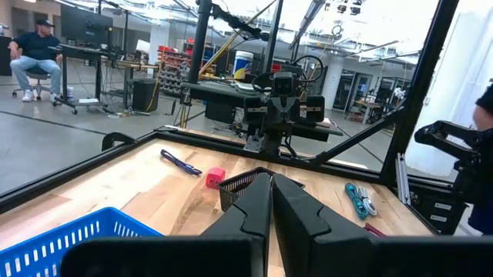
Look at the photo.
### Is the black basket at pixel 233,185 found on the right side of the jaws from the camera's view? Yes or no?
no

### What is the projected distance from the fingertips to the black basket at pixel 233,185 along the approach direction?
Around 317 millimeters to go.

